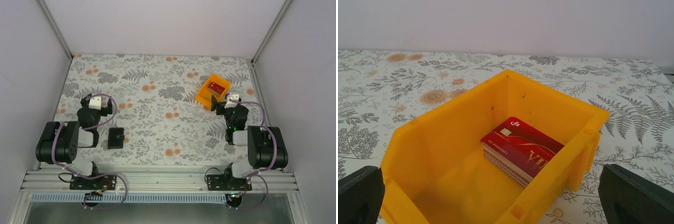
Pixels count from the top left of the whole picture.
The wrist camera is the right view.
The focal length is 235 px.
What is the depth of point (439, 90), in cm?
38.0
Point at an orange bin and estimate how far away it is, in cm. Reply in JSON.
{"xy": [436, 142], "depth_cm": 21.8}
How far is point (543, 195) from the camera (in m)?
0.141
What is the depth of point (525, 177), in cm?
22.1
